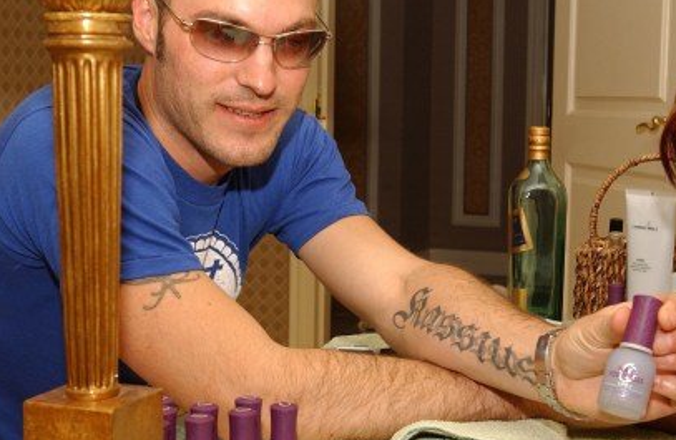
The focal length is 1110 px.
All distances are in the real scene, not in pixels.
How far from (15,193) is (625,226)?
39.1 inches

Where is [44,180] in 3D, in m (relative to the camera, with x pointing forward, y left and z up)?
(1.23, 0.33, 0.04)

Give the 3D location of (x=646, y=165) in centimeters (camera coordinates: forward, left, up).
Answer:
(345, -97, 17)

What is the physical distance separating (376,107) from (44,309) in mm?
7178

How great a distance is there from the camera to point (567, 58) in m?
3.85

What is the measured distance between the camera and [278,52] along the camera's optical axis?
1.35 m

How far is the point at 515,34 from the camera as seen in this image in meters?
8.23

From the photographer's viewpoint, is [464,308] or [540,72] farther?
[540,72]

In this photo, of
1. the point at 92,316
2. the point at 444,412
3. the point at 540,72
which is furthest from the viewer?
the point at 540,72

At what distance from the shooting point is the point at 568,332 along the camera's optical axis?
1.13 meters

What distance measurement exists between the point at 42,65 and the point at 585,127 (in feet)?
6.53

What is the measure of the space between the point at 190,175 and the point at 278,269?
3003 mm

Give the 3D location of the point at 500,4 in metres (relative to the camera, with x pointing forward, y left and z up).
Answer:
(8.27, -1.22, 1.62)

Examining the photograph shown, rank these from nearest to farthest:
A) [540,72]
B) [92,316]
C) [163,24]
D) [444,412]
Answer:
1. [92,316]
2. [444,412]
3. [163,24]
4. [540,72]

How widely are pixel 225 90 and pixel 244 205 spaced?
31 cm

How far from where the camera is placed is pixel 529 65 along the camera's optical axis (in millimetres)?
8134

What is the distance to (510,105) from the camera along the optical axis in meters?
8.33

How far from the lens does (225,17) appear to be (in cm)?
131

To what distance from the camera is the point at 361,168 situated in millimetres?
8464

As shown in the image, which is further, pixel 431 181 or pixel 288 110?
pixel 431 181

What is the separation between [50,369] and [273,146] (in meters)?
0.40

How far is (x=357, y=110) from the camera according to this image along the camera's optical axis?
854 centimetres

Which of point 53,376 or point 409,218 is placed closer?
point 53,376
